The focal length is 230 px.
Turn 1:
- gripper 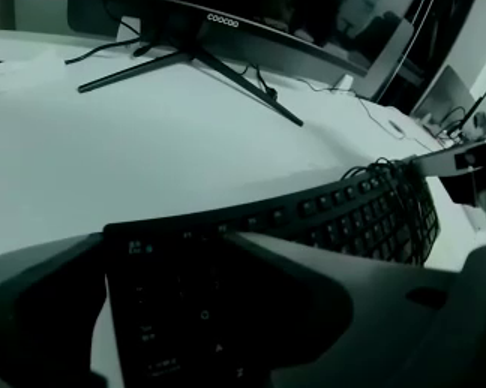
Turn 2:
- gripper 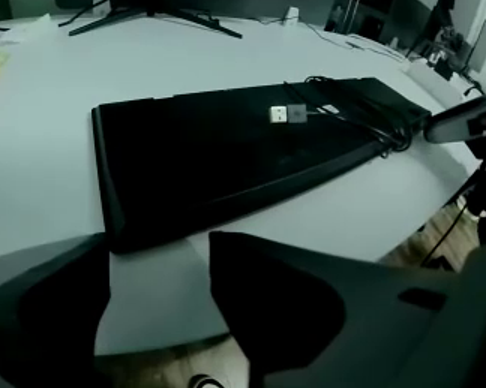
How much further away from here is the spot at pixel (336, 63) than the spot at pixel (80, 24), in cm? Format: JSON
{"value_cm": 17.6}
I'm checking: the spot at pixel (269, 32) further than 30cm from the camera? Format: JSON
{"value": true}
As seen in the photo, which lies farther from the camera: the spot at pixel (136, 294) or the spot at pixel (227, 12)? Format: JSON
{"value": "spot at pixel (227, 12)"}
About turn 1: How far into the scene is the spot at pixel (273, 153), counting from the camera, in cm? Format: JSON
{"value_cm": 29.4}
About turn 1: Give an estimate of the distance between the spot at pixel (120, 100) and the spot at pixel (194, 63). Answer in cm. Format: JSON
{"value_cm": 18.8}
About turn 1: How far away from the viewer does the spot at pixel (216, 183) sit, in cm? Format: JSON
{"value_cm": 22.4}
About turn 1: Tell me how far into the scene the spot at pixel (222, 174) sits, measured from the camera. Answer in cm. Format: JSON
{"value_cm": 23.4}
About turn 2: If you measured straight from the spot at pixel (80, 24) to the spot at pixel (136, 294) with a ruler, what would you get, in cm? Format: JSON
{"value_cm": 47.1}
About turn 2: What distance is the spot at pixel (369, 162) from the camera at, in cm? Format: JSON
{"value_cm": 23.6}
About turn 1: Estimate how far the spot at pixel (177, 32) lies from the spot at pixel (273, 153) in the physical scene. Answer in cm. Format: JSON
{"value_cm": 25.5}
